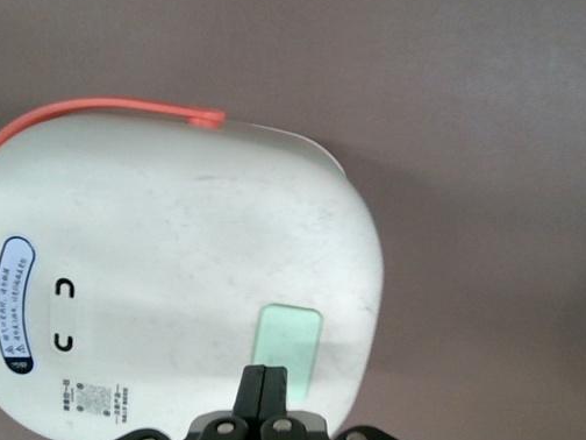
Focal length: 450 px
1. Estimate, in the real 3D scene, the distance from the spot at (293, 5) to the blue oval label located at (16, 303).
I get 261 millimetres.
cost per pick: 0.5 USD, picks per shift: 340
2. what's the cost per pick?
It's 0.5 USD per pick.
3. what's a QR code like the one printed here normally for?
Scanning with a phone to open info
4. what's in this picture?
A rounded white container or appliance with a reddish-orange handle, a mint-green button and printed labels sits on a plain brownish surface, with part of a black gripper at the bottom edge.
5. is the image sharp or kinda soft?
A bit soft and grainy
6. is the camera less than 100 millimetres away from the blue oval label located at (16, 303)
No.
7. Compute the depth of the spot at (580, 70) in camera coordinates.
Around 323 millimetres.
